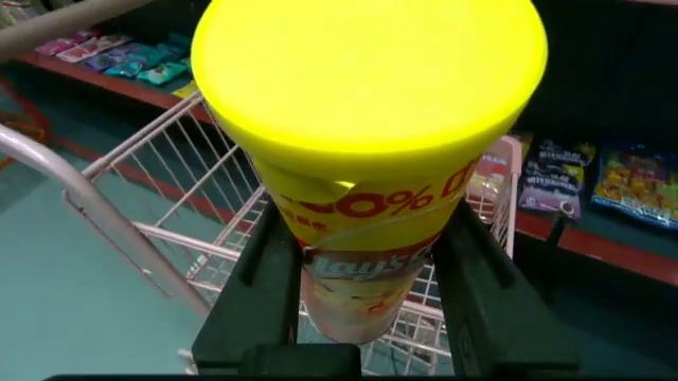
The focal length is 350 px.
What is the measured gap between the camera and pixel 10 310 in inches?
43.98

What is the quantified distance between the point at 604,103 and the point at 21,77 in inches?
111.09

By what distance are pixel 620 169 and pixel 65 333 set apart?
154.6cm

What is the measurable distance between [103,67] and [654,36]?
57.24 inches

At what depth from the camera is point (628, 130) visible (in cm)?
75.2

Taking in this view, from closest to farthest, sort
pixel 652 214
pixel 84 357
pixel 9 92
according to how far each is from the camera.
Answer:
pixel 652 214, pixel 84 357, pixel 9 92

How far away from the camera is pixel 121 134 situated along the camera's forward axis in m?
1.626

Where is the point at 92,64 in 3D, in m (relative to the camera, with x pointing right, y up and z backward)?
(-0.835, 0.448, -1.150)

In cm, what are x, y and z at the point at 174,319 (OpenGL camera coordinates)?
(-51.9, -38.6, -107.4)

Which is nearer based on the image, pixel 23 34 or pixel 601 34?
pixel 23 34

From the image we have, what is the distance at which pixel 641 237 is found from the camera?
0.620m

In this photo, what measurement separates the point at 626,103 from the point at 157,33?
1431 mm

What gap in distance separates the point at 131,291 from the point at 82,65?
0.784 meters

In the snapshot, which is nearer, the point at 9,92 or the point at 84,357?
the point at 84,357

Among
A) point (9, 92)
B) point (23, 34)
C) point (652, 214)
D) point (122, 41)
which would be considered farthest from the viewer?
point (9, 92)

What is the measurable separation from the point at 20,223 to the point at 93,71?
28.72 inches

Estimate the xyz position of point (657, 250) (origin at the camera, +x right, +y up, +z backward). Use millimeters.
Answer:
(561, -95, -604)

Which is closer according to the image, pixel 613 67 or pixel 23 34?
pixel 23 34

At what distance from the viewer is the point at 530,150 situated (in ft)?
2.556

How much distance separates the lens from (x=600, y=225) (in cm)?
64.1

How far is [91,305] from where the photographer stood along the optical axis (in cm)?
111.7

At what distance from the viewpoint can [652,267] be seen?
60.2cm

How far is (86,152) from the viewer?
159.0 centimetres
